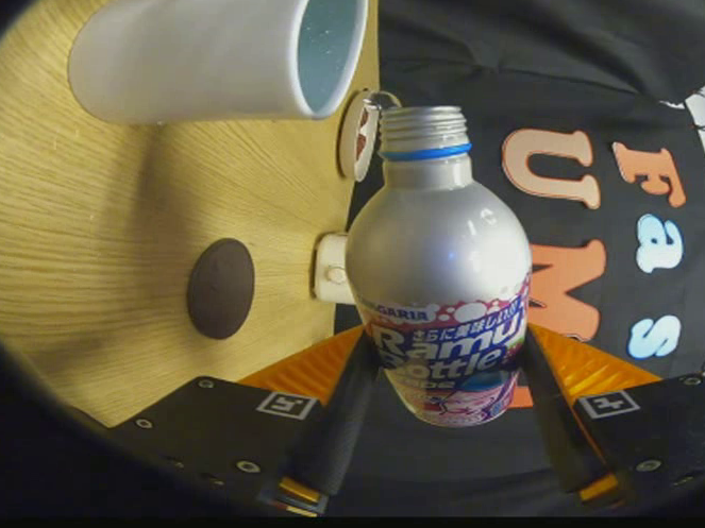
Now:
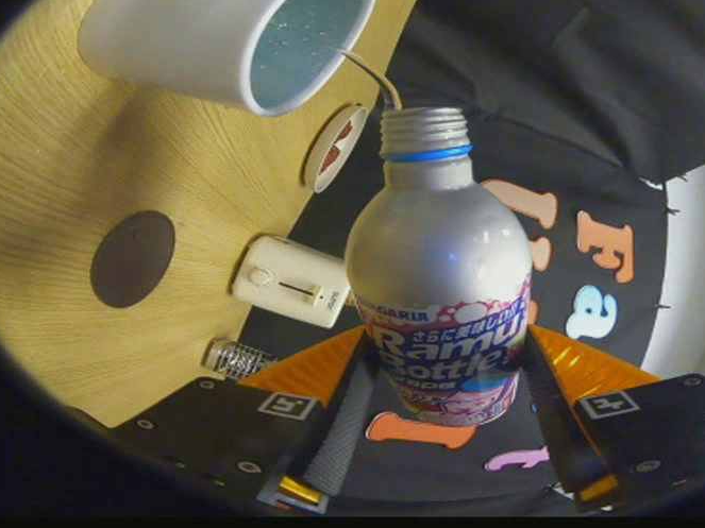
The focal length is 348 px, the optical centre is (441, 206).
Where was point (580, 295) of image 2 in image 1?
[641, 226]
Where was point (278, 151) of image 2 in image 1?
[310, 151]
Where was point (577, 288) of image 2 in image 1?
[636, 219]
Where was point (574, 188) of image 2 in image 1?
[600, 121]
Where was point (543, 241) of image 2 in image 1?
[588, 179]
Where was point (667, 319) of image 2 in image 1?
out of view
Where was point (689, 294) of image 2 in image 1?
out of view
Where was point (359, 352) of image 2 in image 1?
on the gripper
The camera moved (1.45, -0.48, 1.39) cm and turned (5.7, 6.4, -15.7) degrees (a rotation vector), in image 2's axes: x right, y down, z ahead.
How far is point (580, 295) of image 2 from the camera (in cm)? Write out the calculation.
In image 1: (641, 226)
Lens distortion: too large to triangulate
Estimated depth ~ 104.5 cm
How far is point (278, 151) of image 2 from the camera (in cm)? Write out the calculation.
In image 1: (310, 151)
Lens distortion: too large to triangulate
Estimated depth ~ 41.2 cm
